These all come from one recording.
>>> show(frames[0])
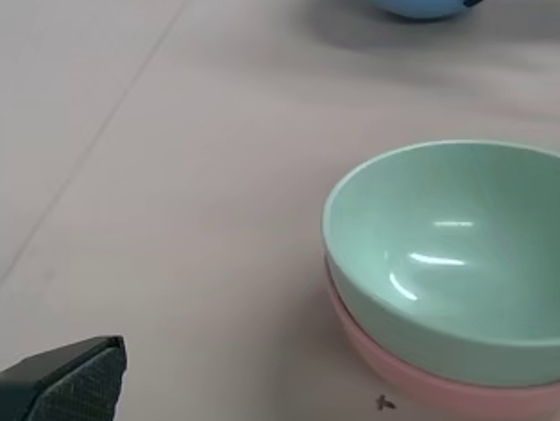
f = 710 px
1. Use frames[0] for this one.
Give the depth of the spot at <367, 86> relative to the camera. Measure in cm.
In camera coordinates, the spot at <367, 86> has a depth of 43.6 centimetres.
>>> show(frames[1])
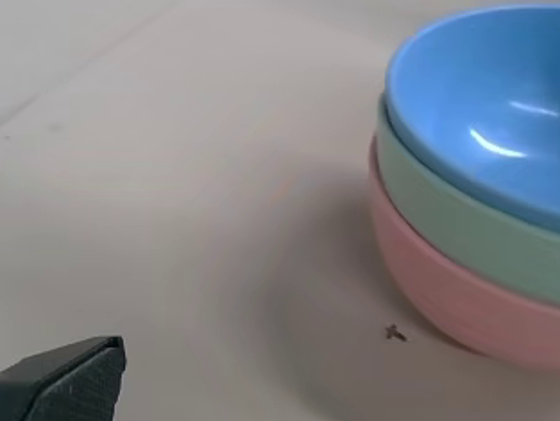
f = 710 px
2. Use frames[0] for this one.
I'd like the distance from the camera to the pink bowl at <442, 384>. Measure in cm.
The pink bowl at <442, 384> has a depth from the camera of 22.9 centimetres.
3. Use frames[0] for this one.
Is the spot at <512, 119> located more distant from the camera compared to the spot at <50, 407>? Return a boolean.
true
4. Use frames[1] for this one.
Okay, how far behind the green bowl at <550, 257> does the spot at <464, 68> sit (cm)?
Subtracting the depth of the green bowl at <550, 257> from that of the spot at <464, 68> gives 9.2 centimetres.
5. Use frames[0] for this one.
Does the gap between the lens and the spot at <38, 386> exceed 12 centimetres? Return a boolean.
false
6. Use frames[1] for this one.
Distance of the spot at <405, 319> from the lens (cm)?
The camera is separated from the spot at <405, 319> by 25.8 centimetres.
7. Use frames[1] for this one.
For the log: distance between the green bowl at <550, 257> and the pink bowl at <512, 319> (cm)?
Measured in 3D, the distance from the green bowl at <550, 257> to the pink bowl at <512, 319> is 2.5 centimetres.
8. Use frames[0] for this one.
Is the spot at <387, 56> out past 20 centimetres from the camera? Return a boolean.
true
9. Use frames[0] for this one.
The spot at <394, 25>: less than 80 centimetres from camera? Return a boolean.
true
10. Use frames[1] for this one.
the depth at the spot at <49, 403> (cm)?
Along the camera's viewing axis, the spot at <49, 403> is 7.4 centimetres out.
